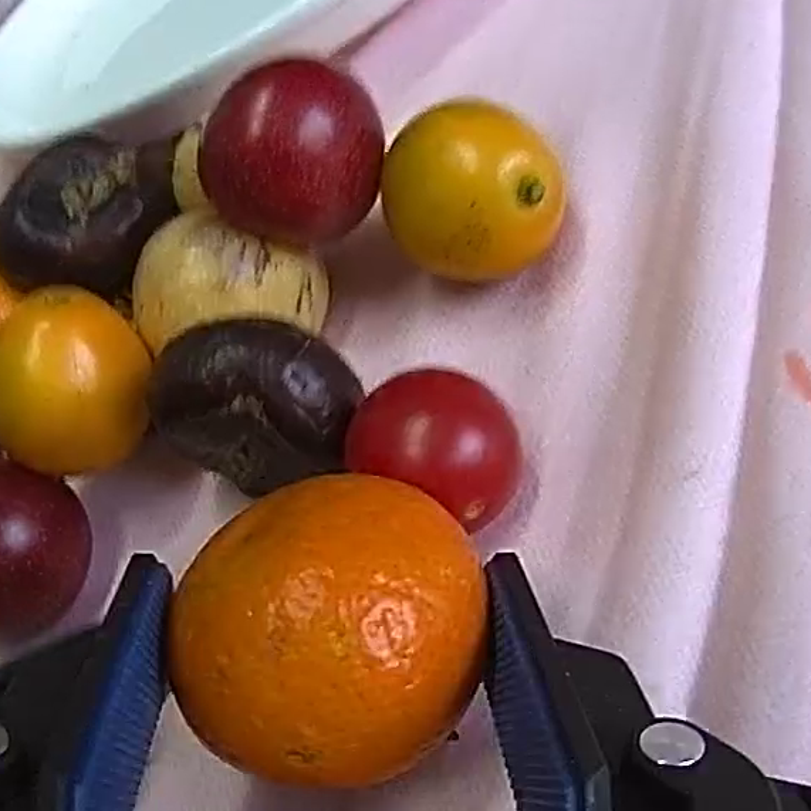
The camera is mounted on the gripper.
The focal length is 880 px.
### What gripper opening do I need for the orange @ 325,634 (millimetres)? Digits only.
41

